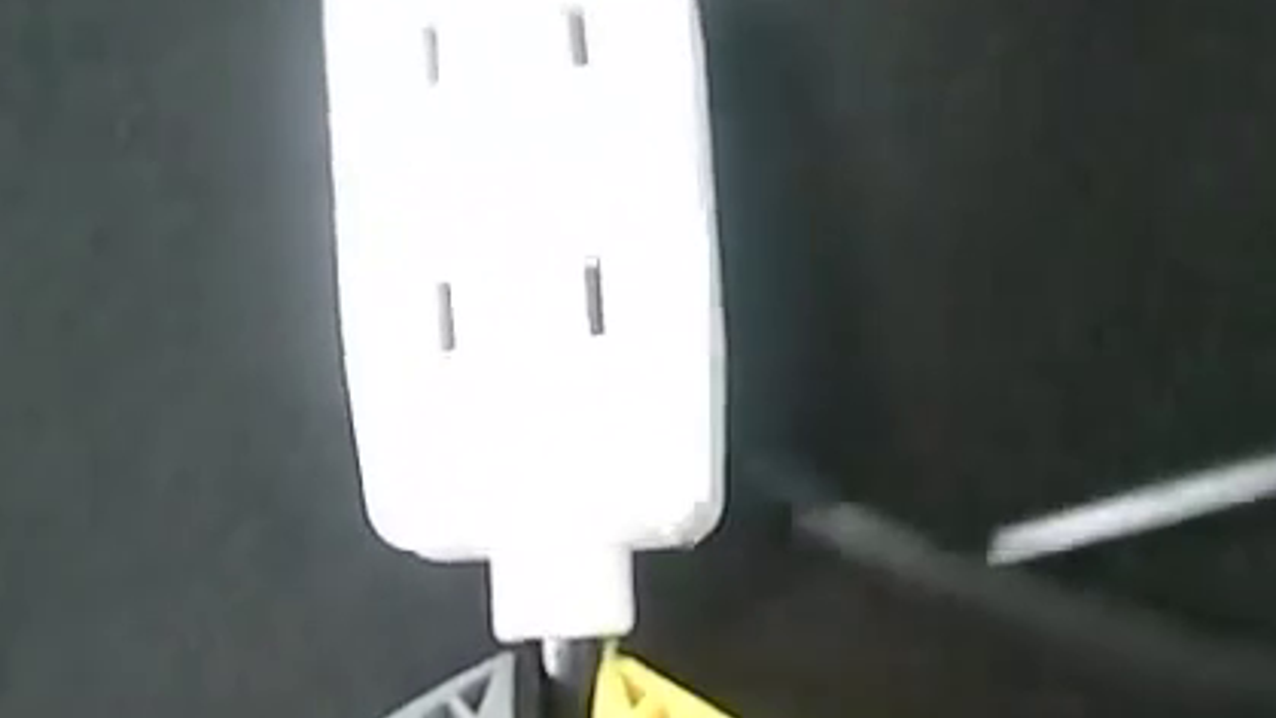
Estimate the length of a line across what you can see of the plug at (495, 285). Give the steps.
Real span ≈ 2.9 cm
Edges: (338, 297), (718, 269)
Apparent span = √((718 − 338)² + (297 − 269)²) = 381 px
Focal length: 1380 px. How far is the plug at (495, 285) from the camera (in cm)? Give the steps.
Depth = focal length × real span ÷ apparent span = 1380 × 2.9 ÷ 381 = 10.5 cm
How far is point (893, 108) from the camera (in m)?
0.126
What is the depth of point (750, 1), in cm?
12.7
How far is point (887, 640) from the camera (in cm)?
13.1
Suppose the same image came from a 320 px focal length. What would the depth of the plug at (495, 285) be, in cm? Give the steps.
Depth = focal length × real span ÷ apparent span = 320 × 2.9 ÷ 381 = 2.4 cm
